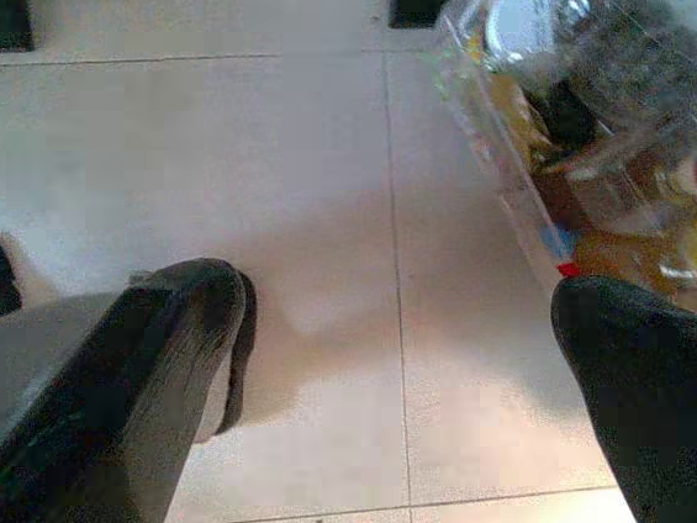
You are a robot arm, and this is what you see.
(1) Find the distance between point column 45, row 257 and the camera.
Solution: 61.5 cm
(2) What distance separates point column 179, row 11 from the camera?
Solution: 58.5 cm
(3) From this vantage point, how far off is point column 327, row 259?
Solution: 62.5 cm
